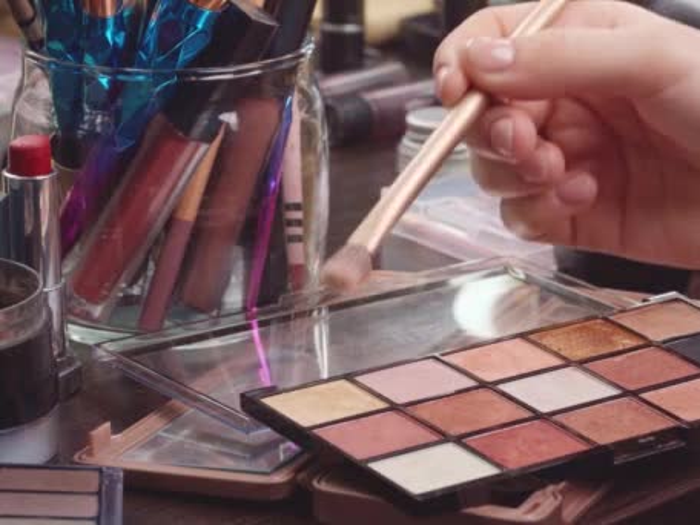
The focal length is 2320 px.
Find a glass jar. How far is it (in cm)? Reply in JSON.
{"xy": [181, 186], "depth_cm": 62.3}
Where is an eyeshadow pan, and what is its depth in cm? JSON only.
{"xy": [430, 468], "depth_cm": 55.7}
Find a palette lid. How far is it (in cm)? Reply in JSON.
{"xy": [350, 333], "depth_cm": 64.1}
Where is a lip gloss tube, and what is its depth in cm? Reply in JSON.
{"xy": [376, 112], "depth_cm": 85.0}
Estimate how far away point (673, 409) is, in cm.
59.5
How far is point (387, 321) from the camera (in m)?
0.650
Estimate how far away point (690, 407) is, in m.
0.597
